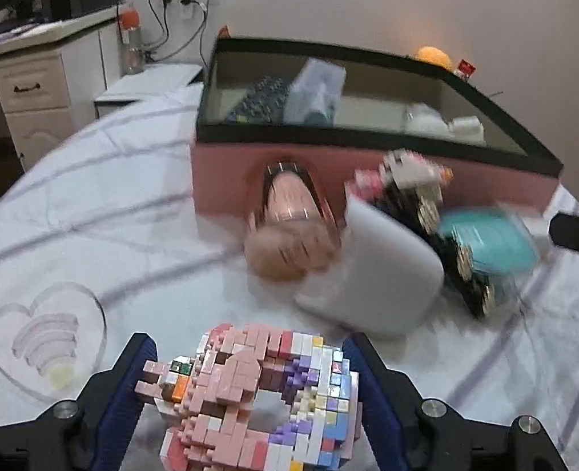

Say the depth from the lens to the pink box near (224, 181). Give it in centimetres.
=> Roughly 19.3 cm
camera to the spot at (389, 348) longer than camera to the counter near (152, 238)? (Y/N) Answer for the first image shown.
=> N
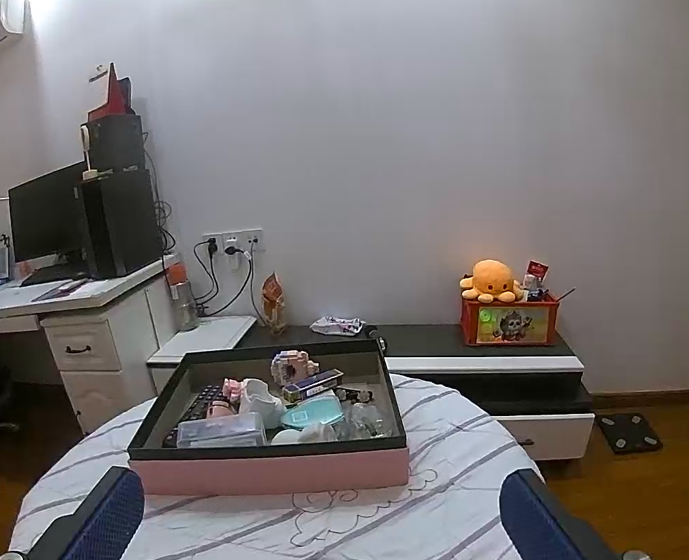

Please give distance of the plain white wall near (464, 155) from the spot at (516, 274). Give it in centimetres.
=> Roughly 48.3 cm
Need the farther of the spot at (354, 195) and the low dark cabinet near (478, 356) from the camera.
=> The spot at (354, 195)
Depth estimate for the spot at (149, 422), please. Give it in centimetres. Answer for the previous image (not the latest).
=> Roughly 11.1 cm
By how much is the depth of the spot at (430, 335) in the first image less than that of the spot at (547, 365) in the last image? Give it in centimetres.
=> 107.1 cm
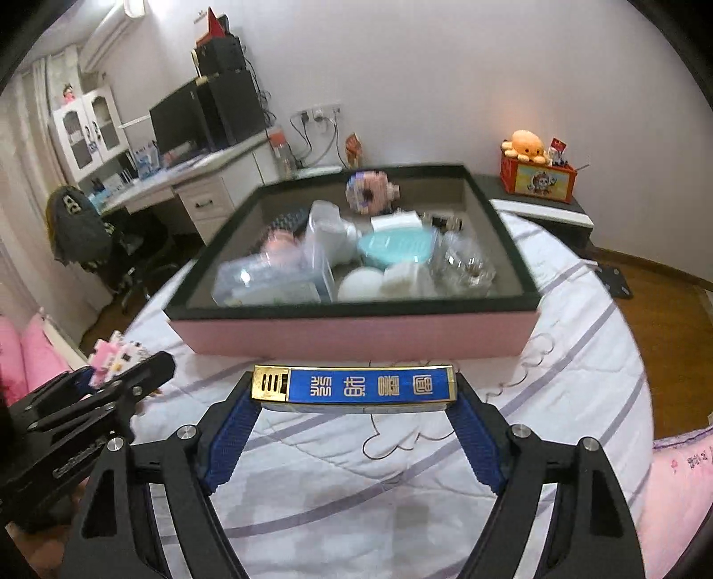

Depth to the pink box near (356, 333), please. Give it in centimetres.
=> Roughly 17.3 cm
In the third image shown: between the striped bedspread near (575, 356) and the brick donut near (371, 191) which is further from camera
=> The brick donut
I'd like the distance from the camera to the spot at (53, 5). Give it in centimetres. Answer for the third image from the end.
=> Roughly 79.0 cm
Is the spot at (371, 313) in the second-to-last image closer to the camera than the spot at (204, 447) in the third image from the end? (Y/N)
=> N
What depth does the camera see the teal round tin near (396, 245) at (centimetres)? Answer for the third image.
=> Roughly 22.3 cm
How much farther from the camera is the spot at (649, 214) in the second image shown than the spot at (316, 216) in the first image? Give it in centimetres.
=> 123.9 cm
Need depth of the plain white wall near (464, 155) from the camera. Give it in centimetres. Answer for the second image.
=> Roughly 145.6 cm
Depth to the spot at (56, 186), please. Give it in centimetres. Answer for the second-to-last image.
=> Roughly 146.9 cm
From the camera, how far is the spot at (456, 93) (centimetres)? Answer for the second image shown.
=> Roughly 140.0 cm
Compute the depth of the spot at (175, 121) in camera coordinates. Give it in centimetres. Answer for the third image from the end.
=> Roughly 29.3 cm
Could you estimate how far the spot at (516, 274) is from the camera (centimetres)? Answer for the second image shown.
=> Roughly 154.0 cm
